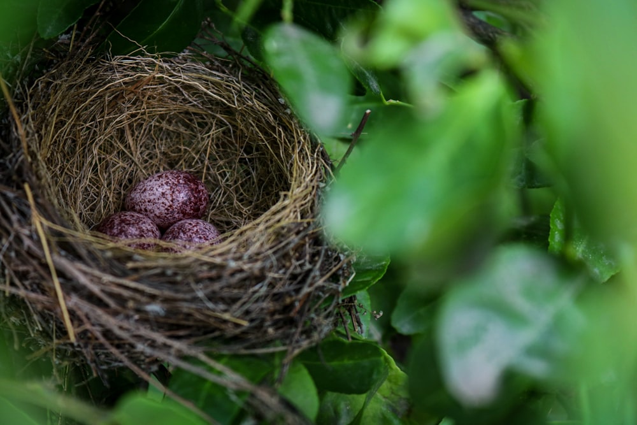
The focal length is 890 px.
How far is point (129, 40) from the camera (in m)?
0.21
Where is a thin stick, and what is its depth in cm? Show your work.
Pixel: (51, 264)
Edge pixels: (25, 183), (74, 341)
Size in the image = sqrt((74 - 25)^2 + (341 - 183)^2) = 165 px
Real size ≈ 3.3 cm
Distance = focal length * real size / size in the image = 890 * 3.3 / 165 = 17.8 cm
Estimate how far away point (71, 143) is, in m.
0.23
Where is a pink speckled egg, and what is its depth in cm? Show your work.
Pixel: (169, 197)
Edge pixels: (125, 201), (208, 195)
Size in the image = sqrt((208 - 125)^2 + (201 - 195)^2) = 83 px
Real size ≈ 2.3 cm
Distance = focal length * real size / size in the image = 890 * 2.3 / 83 = 24.7 cm
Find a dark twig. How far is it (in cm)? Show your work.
Pixel: (353, 140)
Edge pixels: (336, 173), (370, 109)
Size in the image = sqrt((370 - 336)^2 + (173 - 109)^2) = 72 px
Real size ≈ 1.6 cm
Distance = focal length * real size / size in the image = 890 * 1.6 / 72 = 19.8 cm
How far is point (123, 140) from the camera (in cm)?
24.3
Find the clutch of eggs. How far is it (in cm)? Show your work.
Pixel: (164, 213)
Edge pixels: (96, 227), (207, 206)
Size in the image = sqrt((207 - 96)^2 + (227 - 206)^2) = 113 px
Real size ≈ 3.1 cm
Distance = focal length * real size / size in the image = 890 * 3.1 / 113 = 24.4 cm
